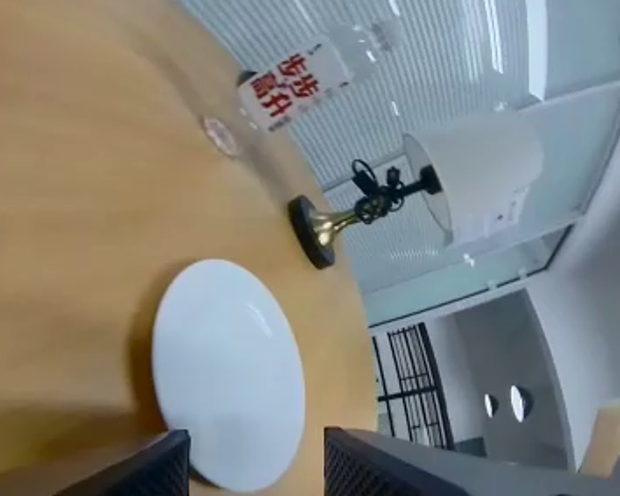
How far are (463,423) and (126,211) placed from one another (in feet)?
14.50

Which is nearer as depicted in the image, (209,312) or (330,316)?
(209,312)

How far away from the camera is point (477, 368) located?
127.63 inches

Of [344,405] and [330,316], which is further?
[330,316]

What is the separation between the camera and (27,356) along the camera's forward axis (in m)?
0.06

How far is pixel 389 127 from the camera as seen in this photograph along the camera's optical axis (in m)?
0.98

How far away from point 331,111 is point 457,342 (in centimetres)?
372.6

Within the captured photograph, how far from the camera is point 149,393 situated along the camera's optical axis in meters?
0.10

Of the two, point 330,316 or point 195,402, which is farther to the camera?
point 330,316

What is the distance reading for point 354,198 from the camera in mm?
1224

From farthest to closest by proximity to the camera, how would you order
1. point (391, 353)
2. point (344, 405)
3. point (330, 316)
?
point (391, 353), point (330, 316), point (344, 405)

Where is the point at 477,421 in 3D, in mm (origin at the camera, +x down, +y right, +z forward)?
(2234, 2431, 2968)

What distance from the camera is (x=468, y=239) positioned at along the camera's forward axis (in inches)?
63.64

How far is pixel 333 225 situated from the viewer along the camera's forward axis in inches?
17.56

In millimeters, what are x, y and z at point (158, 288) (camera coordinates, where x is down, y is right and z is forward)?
(20, -84, 131)

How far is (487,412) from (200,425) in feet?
14.27

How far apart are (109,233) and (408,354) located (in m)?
3.16

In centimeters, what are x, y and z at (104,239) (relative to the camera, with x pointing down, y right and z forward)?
(-0.9, -10.3, 11.0)

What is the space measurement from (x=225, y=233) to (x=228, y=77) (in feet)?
1.32

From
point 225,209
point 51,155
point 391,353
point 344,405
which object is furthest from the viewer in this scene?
point 391,353

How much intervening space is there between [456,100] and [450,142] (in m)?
0.80

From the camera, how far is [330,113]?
89.9 cm

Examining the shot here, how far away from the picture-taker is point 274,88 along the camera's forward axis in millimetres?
254
